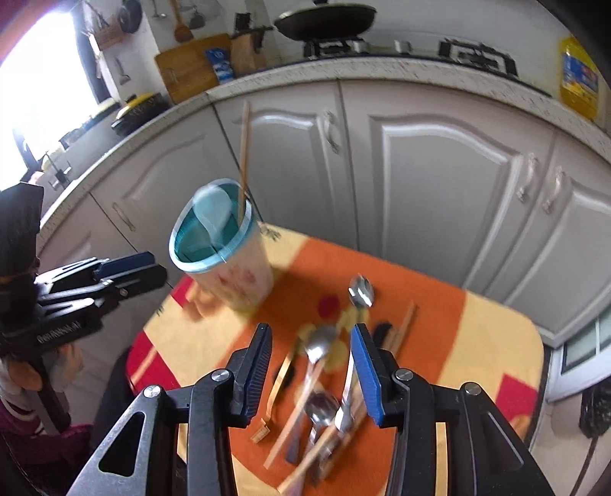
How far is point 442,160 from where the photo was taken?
38.7 cm

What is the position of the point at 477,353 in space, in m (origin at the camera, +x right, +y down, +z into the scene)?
(0.210, 0.102, 0.221)

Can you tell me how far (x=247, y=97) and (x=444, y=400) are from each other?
0.717 metres

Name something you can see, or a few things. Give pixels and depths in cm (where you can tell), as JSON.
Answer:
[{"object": "speckled counter", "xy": [381, 69]}, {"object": "teal-rimmed utensil cup", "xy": [225, 260], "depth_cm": 24.1}]

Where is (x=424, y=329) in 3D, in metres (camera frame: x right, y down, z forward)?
(0.145, 0.073, 0.260)

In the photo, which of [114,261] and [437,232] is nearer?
[114,261]

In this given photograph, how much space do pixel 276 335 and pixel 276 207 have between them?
66.6 centimetres

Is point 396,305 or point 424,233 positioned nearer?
point 396,305

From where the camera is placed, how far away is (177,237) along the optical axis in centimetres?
28.2

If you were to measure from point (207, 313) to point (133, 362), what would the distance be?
0.181m

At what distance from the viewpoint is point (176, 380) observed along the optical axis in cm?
28.0

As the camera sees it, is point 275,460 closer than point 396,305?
Yes

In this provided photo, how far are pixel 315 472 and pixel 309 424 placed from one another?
60mm

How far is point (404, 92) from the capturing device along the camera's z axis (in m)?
0.319

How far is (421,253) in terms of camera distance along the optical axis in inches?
24.88

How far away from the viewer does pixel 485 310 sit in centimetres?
24.9

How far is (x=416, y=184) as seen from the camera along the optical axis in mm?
474

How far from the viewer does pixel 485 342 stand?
0.225m
